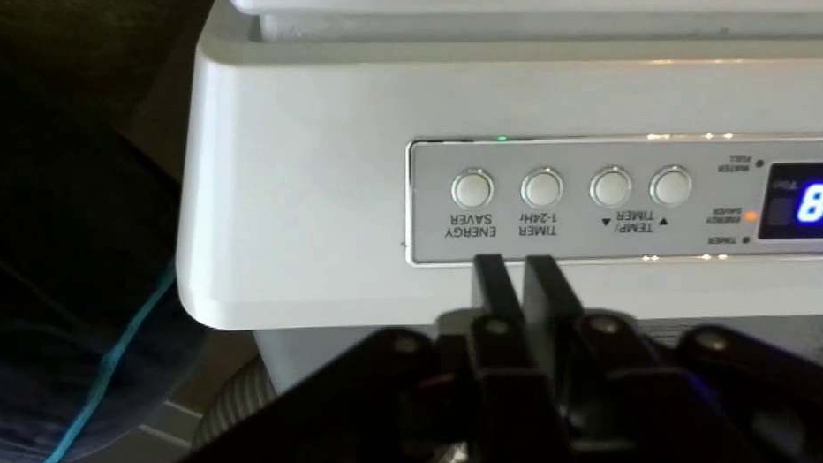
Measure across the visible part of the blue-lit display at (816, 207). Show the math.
Physical size ≈ 3.0 cm
Endpoints: (816, 163), (816, 238)
Size in the image = 238 - 163 = 75 px
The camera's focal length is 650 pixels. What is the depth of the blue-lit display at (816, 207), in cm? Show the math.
Depth = focal length * physical size / size in the image = 650 * 3.0 / 75 = 26.0 cm
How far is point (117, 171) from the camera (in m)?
0.30
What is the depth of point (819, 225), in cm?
25.0
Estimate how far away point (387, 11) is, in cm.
22.6
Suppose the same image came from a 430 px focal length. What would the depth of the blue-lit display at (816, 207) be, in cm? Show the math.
Depth = focal length * physical size / size in the image = 430 * 3.0 / 75 = 17.2 cm
